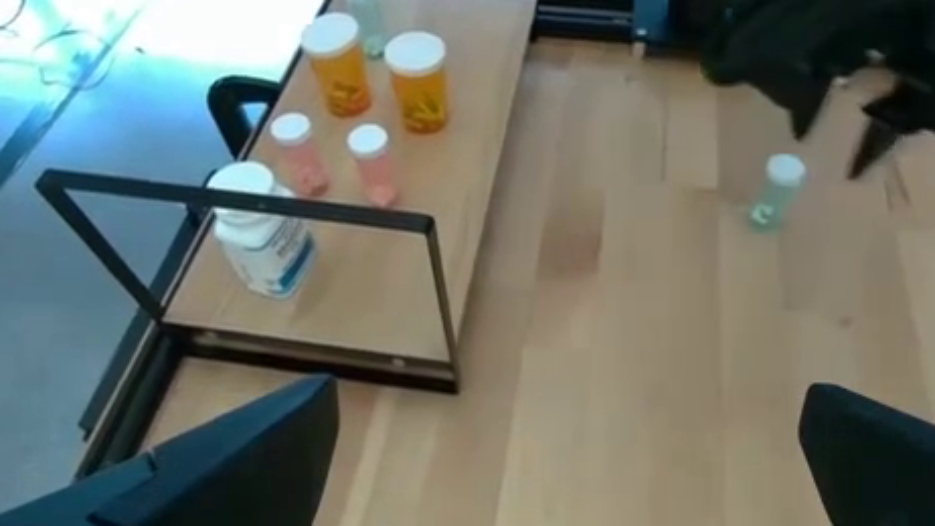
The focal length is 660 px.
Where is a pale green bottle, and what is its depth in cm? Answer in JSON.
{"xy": [780, 189], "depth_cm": 49.5}
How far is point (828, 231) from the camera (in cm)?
52.8
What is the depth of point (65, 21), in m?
2.059
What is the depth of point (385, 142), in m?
0.438
